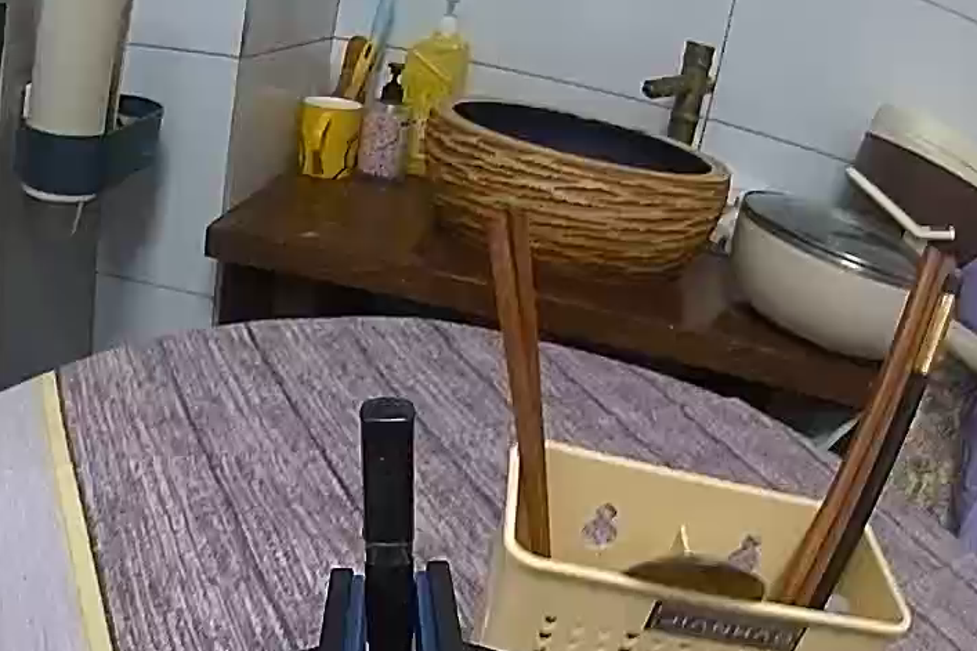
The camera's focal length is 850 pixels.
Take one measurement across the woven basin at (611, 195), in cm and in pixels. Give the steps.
Real size ≈ 34.3 cm
Edges: (426, 155), (715, 222)
Size in pixels = sqrt((715 - 426)^2 + (222 - 155)^2) = 297 px
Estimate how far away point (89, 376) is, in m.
0.570
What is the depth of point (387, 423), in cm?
10.9
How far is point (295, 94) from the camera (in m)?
1.113
